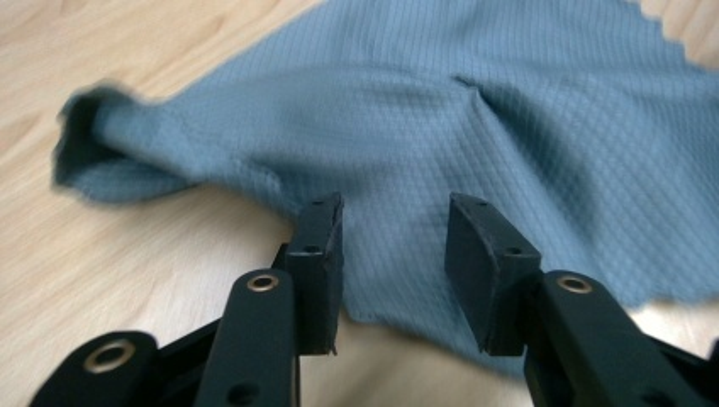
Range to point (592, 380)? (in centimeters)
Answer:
4.8 cm
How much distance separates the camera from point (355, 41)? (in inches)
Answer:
5.6 in
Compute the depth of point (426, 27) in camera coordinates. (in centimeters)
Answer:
14.9 cm
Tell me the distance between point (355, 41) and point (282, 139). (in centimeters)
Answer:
5.9 cm
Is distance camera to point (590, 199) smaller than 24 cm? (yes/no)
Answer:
Yes
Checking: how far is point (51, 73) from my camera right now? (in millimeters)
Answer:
152 mm
